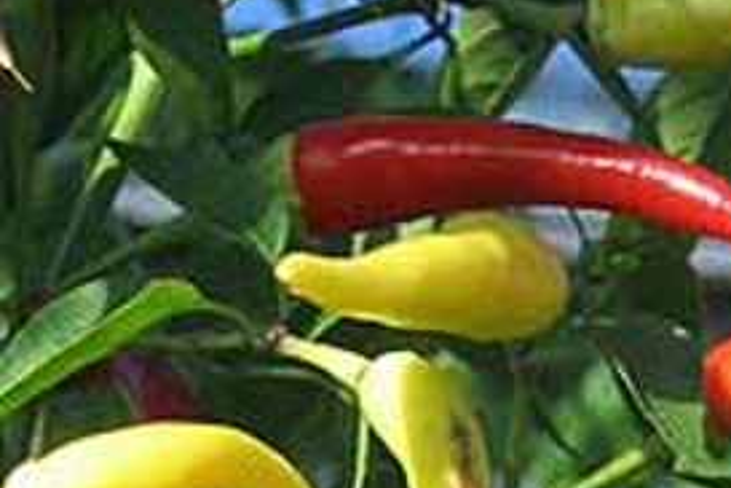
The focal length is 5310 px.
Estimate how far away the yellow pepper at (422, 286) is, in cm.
85.4
